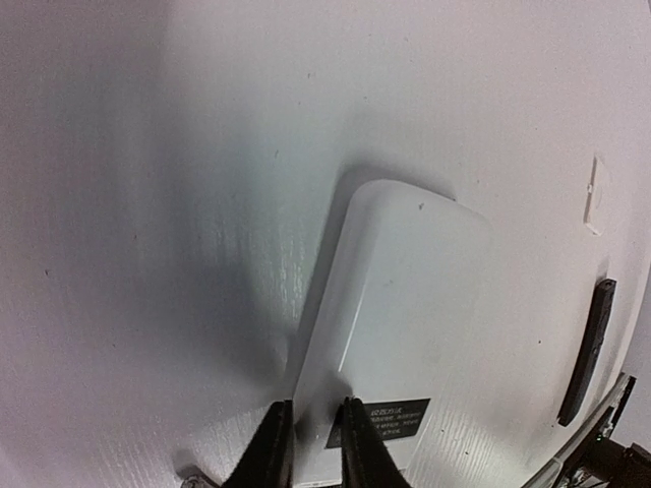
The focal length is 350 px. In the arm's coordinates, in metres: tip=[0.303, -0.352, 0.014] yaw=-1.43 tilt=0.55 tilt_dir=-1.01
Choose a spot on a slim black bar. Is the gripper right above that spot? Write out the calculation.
Slim black bar: pixel (589, 351)
Going straight down, the gripper lands at: (314, 417)
Error right in the picture ~ 0.268 m
Error up in the picture ~ -0.074 m (as if seen from straight overhead; perspective puts the point's pixel above the landing spot)
Picture right, in the arm's axes = (cos(yaw), sin(yaw)) = (cos(-1.43), sin(-1.43)) = (0.140, -0.990)
Picture up, in the arm's axes = (-sin(yaw), cos(yaw)) = (0.990, 0.140)
Move = error right * picture right + error up * picture up = 0.268 * (0.140, -0.990) + (-0.074) * (0.990, 0.140) = (-0.036, -0.276) m
Target = tip + move = (0.303, -0.352) + (-0.036, -0.276) = (0.267, -0.628) m
Distance to move = sqrt((-0.036)**2 + (-0.276)**2) = 0.278 m
Lined up (within 0.02 m)? 0.278 >= 0.02, so no
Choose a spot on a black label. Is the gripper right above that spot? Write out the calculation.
Black label: pixel (381, 417)
Going straight down, the gripper lands at: (314, 417)
Error right in the picture ~ 0.022 m
Error up in the picture ~ -0.005 m
Picture right, in the arm's axes = (cos(yaw), sin(yaw)) = (cos(-1.43), sin(-1.43)) = (0.140, -0.990)
Picture up, in the arm's axes = (-sin(yaw), cos(yaw)) = (0.990, 0.140)
Move = error right * picture right + error up * picture up = 0.022 * (0.140, -0.990) + (-0.005) * (0.990, 0.140) = (-0.002, -0.022) m
Target = tip + move = (0.303, -0.352) + (-0.002, -0.022) = (0.301, -0.374) m
Distance to move = sqrt((-0.002)**2 + (-0.022)**2) = 0.022 m
Lined up (within 0.02 m)? 0.022 >= 0.02, so no
